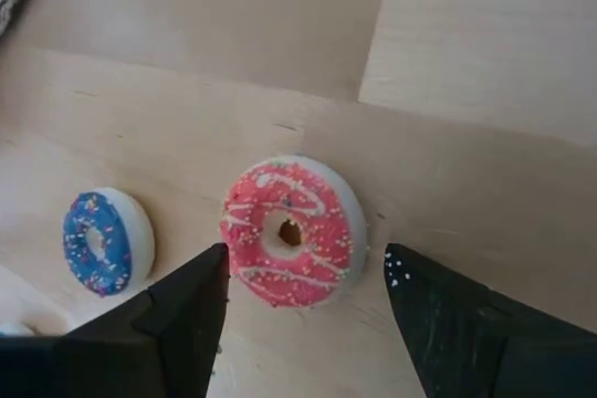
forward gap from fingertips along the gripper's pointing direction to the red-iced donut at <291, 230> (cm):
0.9
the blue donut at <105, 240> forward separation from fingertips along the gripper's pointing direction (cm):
3.8
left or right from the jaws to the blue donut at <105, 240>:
left
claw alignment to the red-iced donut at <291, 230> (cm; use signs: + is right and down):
(-0.7, -0.5)
